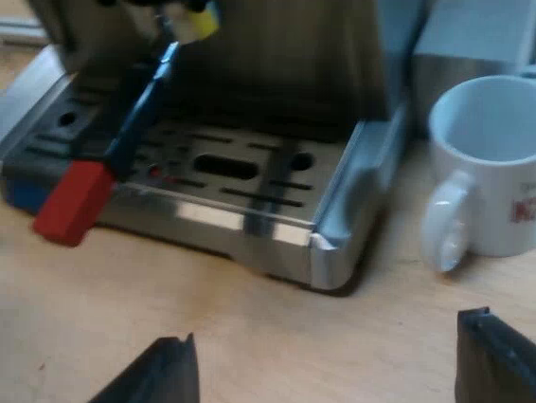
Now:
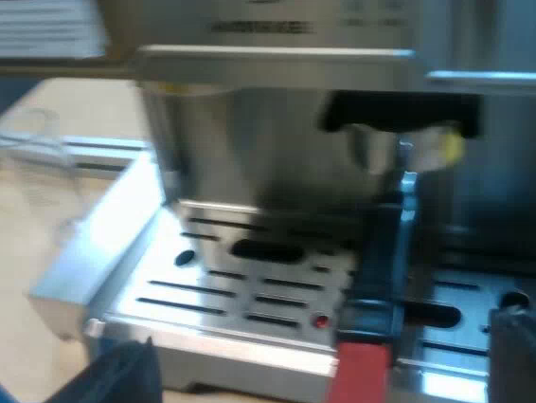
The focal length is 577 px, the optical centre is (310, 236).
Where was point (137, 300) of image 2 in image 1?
[25, 149]
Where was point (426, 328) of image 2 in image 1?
[229, 179]
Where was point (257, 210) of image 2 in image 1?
hidden
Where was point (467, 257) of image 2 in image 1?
[282, 125]
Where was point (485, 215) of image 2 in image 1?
[302, 90]
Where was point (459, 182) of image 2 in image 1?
[275, 59]
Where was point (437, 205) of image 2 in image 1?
[265, 79]
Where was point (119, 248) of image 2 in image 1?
[24, 110]
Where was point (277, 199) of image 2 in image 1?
hidden
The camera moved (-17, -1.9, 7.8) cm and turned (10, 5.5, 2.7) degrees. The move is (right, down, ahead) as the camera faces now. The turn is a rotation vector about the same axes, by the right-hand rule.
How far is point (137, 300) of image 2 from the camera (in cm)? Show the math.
Match in image 1: (25, 149)
Lens distortion: small
Without the rotation = (25, 149) rotated by (-10, -5.5, -2.7) degrees = (-46, 264)
Shift in x = -46 - 137 = -183 px
Pixels from centre = -46 - 310 = -356 px
Depth = (focal length * move right - pixels from centre * move ahead) / shift = (577 * (-17) - (-356) * 7.8) / (-183) = (-9809 - (-2776.8)) / (-183) = -7032.2 / (-183) = 38.4 cm
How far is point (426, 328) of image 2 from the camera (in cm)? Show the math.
Match in image 1: (229, 179)
Lens distortion: small
Without the rotation = (229, 179) rotated by (-10, -5.5, -2.7) degrees = (171, 285)
Shift in x = 171 - 426 = -255 px
Pixels from centre = 171 - 310 = -139 px
Depth = (focal length * move right - pixels from centre * move ahead) / shift = (577 * (-17) - (-139) * 7.8) / (-255) = (-9809 - (-1084.2)) / (-255) = -8724.8 / (-255) = 34.2 cm
